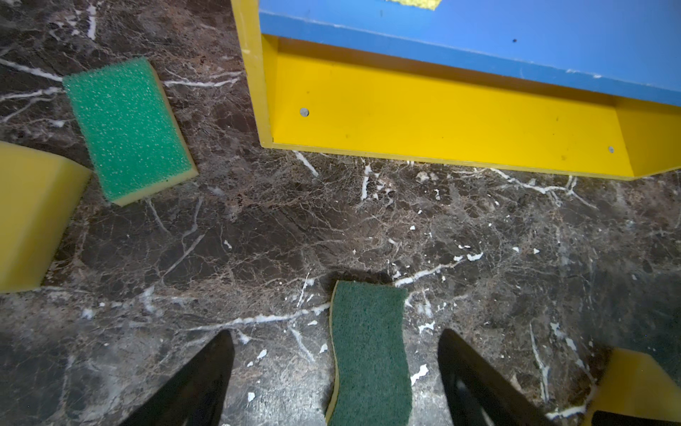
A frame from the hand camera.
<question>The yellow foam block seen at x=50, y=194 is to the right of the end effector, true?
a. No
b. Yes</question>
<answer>a. No</answer>
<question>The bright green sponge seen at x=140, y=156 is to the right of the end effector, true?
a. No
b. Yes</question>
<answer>a. No</answer>
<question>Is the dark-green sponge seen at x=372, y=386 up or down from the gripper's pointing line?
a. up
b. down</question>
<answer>b. down</answer>
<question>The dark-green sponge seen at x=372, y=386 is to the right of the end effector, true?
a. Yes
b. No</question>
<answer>a. Yes</answer>
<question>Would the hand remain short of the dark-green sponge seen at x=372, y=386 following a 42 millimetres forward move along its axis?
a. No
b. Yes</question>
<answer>b. Yes</answer>
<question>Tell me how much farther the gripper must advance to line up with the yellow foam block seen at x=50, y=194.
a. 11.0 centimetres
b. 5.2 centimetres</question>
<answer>a. 11.0 centimetres</answer>
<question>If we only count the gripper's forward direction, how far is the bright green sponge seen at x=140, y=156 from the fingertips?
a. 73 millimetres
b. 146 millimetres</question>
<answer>b. 146 millimetres</answer>
